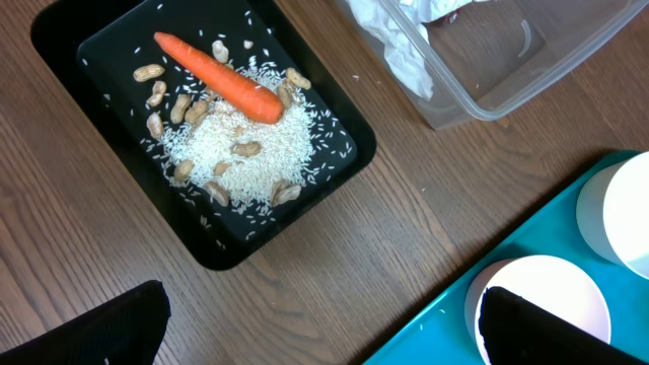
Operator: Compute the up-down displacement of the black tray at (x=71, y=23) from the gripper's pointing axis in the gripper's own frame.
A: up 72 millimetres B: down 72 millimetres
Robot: A
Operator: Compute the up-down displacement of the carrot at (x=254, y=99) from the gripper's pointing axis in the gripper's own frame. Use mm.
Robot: Up 11 millimetres.
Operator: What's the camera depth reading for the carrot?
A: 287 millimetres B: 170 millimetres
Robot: A
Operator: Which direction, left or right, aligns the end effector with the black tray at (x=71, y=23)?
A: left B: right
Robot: A
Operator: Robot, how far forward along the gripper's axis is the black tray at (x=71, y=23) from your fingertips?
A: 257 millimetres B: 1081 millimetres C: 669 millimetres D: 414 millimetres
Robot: A
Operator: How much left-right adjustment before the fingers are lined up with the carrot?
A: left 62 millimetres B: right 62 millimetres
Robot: A
